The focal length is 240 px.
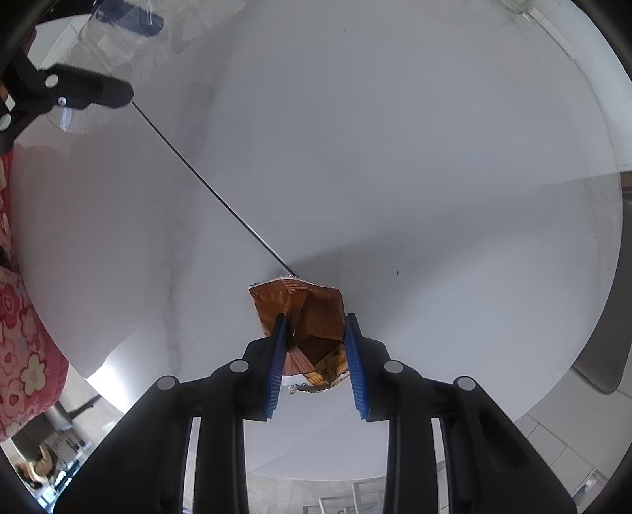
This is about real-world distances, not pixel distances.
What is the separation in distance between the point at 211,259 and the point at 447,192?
0.436 ft

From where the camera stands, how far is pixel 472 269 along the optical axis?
0.124 meters

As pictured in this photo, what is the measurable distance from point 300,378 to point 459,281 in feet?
0.340

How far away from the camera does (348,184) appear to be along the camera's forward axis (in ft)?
0.377

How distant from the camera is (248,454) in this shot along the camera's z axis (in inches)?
5.08

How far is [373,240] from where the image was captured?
0.389 ft

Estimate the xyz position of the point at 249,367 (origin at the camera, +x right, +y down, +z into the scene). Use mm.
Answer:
(-22, 36, 74)

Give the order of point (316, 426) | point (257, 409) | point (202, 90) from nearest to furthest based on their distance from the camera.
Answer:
point (257, 409) < point (202, 90) < point (316, 426)

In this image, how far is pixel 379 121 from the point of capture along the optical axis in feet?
0.368

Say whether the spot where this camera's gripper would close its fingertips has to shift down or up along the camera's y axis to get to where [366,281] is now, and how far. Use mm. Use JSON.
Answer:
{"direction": "up", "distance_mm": 26}

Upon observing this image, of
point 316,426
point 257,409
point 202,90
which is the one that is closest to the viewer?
point 257,409

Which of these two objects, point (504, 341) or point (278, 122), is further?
point (504, 341)

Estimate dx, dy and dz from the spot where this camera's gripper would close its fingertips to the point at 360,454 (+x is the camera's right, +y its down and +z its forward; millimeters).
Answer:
(32, 106, 5)

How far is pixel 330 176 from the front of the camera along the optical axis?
11.4 centimetres

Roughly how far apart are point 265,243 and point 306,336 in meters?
0.048

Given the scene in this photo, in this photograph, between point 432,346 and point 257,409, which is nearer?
point 257,409

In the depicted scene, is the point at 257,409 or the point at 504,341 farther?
the point at 504,341

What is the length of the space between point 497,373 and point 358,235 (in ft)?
0.523

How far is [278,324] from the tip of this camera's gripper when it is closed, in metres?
0.032

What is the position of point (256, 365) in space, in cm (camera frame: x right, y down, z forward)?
(-2.1, 3.7, 7.7)

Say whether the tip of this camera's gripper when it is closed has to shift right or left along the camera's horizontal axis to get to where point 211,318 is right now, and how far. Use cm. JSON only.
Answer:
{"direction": "left", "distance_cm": 5.7}

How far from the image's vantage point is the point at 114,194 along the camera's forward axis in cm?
10.6

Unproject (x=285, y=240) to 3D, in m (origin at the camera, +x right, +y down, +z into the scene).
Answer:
(-0.015, -0.010, 0.116)

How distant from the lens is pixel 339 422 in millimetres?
129

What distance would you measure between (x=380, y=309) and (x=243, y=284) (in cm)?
7.1

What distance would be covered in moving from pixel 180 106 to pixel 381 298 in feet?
0.520

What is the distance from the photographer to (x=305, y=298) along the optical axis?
11.0cm
